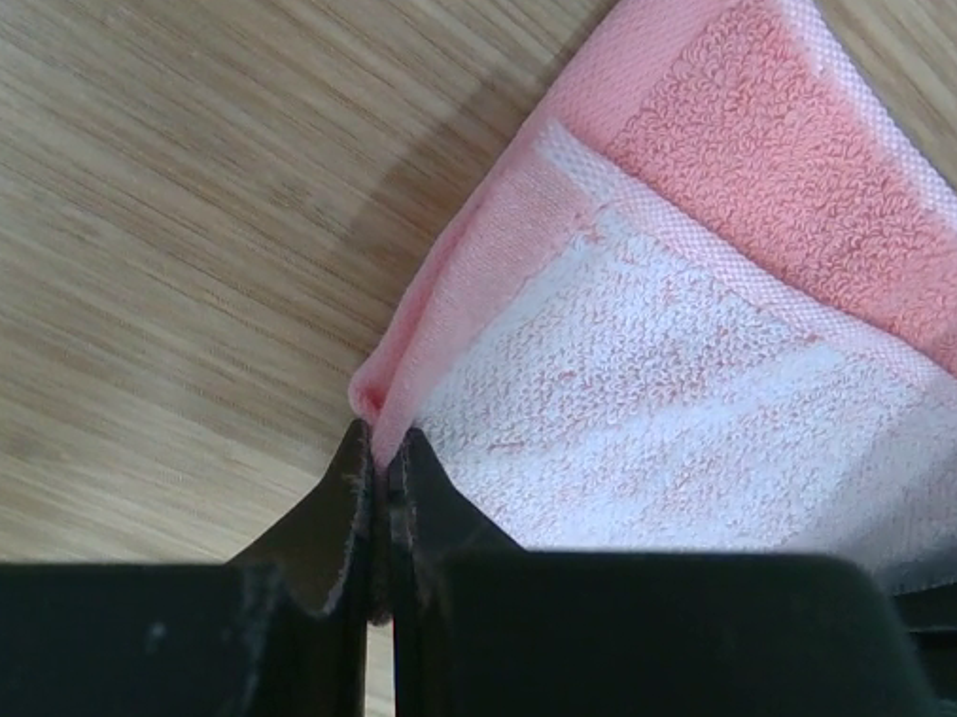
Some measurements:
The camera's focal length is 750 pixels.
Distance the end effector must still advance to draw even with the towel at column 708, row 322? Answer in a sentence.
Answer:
For the fingertips to be even with the towel at column 708, row 322, the arm must advance 1.6 cm.
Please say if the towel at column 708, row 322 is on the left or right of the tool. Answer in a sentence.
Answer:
In the photo, the towel at column 708, row 322 is found to the right of the gripper.
